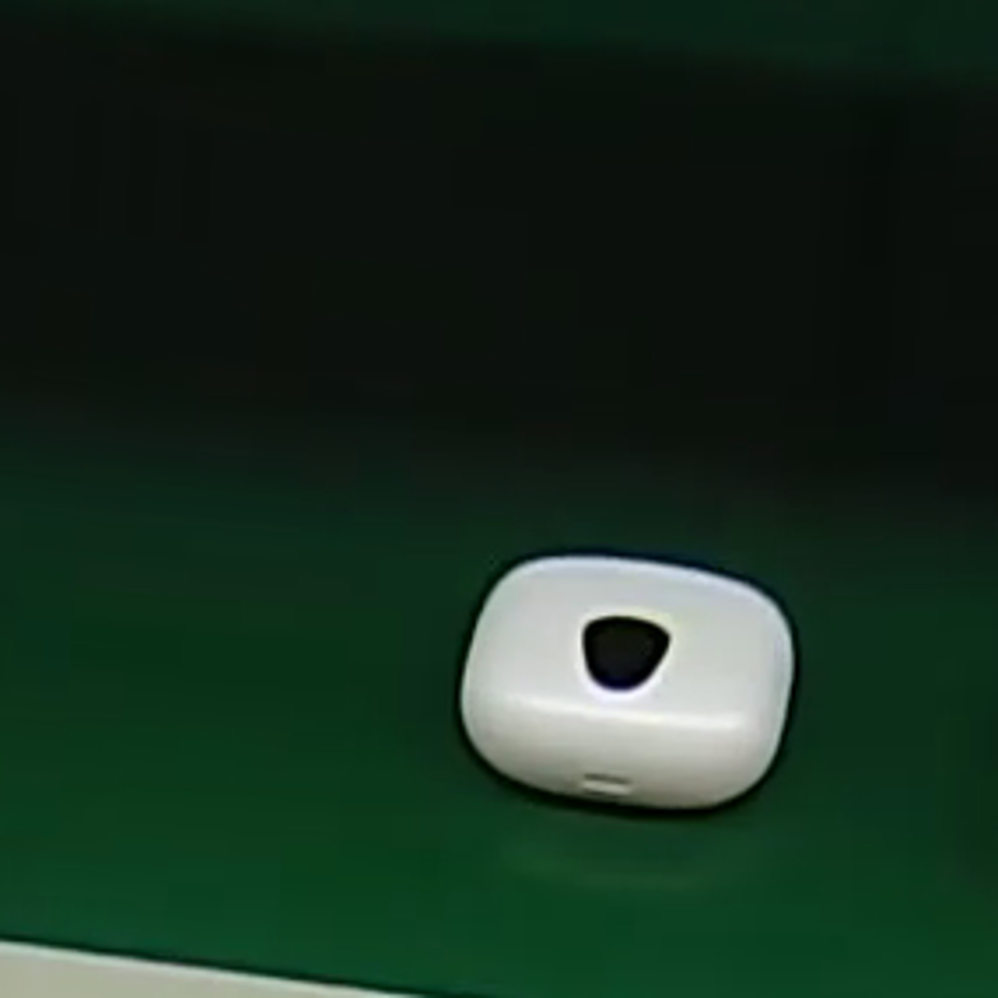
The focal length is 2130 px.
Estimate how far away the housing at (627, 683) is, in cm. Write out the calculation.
Edge pixels: (459, 681), (795, 679)
True size ≈ 6.2 cm
Size in the image = √((795 − 459)² + (681 − 679)²) = 336 px
Distance from the camera = focal length × true size ÷ size in the image = 2130 × 6.2 ÷ 336 = 39.3 cm
